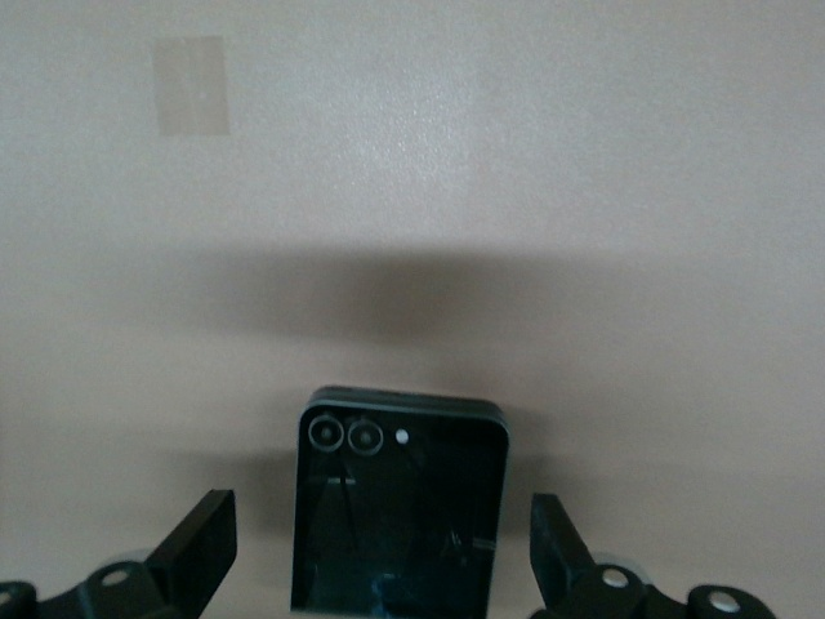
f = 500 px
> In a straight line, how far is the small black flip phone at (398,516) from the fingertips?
7 millimeters away.
